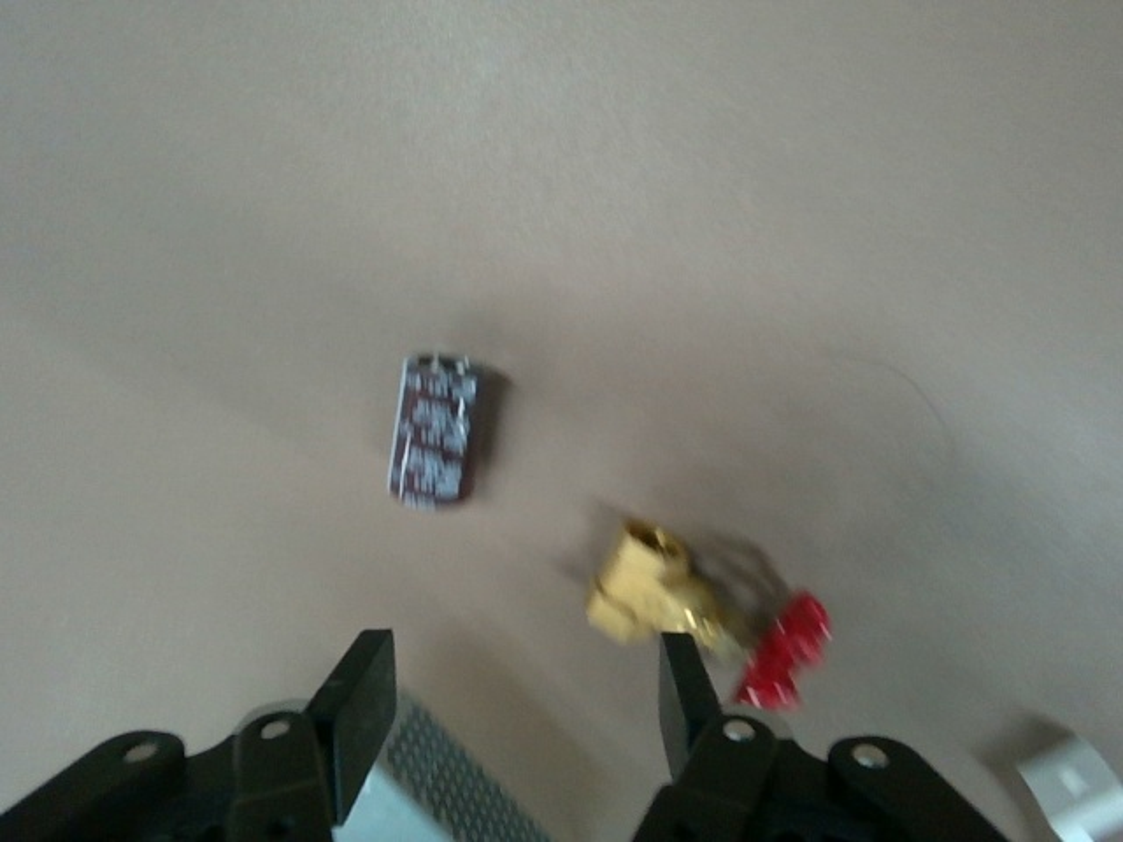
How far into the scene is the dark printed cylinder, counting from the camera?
22.1 centimetres
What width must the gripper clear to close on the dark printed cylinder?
2.5 centimetres
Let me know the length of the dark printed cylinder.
5.0 centimetres
